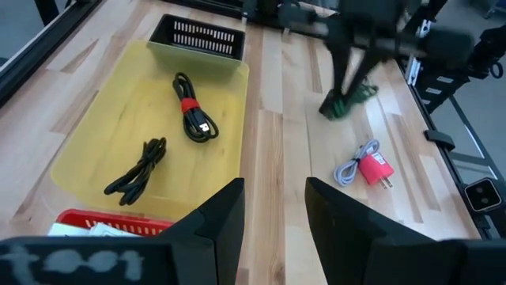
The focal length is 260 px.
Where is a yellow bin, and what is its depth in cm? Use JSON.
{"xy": [134, 115], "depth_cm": 38.7}
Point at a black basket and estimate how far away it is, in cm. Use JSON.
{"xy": [179, 32], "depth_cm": 49.0}
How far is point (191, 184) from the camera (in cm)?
34.1
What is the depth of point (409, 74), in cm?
62.9
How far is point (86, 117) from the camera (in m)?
0.295
